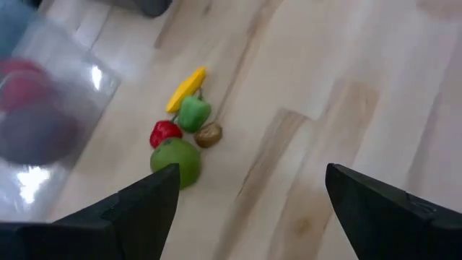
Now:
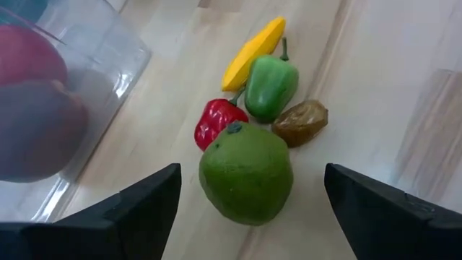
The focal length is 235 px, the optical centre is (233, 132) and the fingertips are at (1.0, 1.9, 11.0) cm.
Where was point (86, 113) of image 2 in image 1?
[75, 122]
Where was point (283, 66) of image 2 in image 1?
[198, 103]
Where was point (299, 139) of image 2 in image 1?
[206, 145]
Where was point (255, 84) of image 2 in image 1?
[182, 113]
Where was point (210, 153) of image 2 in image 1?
[155, 154]
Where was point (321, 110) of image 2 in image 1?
[218, 129]
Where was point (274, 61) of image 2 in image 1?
[193, 100]
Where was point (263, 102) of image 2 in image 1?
[187, 123]
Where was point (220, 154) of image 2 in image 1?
[159, 155]
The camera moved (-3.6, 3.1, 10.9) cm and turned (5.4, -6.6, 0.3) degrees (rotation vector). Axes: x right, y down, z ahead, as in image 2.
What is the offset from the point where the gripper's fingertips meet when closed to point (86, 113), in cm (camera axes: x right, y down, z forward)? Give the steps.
Match in image 1: (75, 122)
Lens distortion: small
With the camera's turn undone = (75, 122) rotated by (-5.4, 6.6, -0.3) degrees = (112, 145)
Disparity in y = 145 - 113 = 32 px
Pixels from centre = 145 - 132 = 13 px
Depth = (focal length × move down - pixels from centre × move ahead) / disparity = (235 × 3.1 - 13 × 10.9) / 32 = (728.5 - 141.7) / 32 = 586.8 / 32 = 18.3 cm
Right of the camera ≈ -11.6 cm
Down from the camera ≈ -1.5 cm
Offset = (right, down, depth) - fingertips = (-11.6, -1.5, 18.3) - (1.0, 1.9, 11.0) = (-12.6, -3.4, 7.3) cm
Between the fingers? no
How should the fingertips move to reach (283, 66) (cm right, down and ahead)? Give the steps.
Match in image 1: (198, 103)
Lens distortion: small
With the camera's turn undone = (198, 103) rotated by (-5.4, 6.6, -0.3) degrees = (225, 126)
Disparity in y = 126 - 66 = 60 px
Pixels from centre = 126 - 132 = -6 px
Depth = (focal length × move down - pixels from centre × move ahead) / disparity = (235 × 3.1 - (-6) × 10.9) / 60 = (728.5 - (-65.4)) / 60 = 793.9 / 60 = 13.2 cm
Right of the camera = (x - centre x) × depth / focal length = (283 - 233) × 13.2 / 235 = 2.8 cm
Down from the camera = (y - centre y) × depth / focal length = (66 - 132) × 13.2 / 235 = -3.7 cm
Offset = (right, down, depth) - fingertips = (2.8, -3.7, 13.2) - (1.0, 1.9, 11.0) = (1.8, -5.6, 2.2) cm
Between the fingers? no
